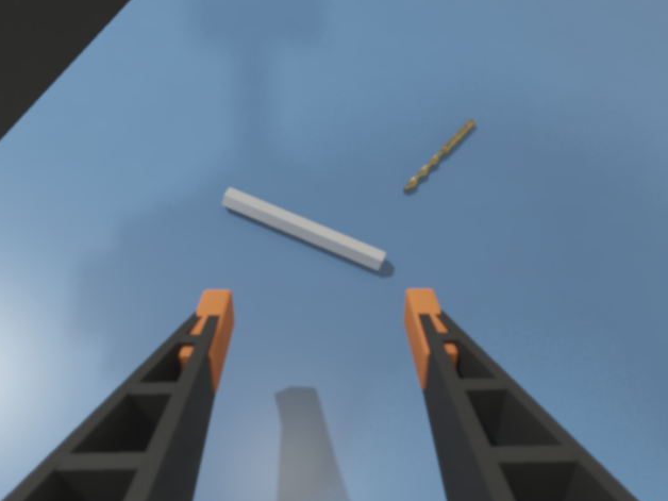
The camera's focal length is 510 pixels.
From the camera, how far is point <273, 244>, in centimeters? 19.2 cm
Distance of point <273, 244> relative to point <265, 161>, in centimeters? 4.2 cm
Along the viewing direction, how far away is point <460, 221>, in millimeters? 213 mm
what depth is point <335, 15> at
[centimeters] 28.0 cm
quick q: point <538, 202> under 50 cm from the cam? yep
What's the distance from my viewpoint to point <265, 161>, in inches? 8.4 in
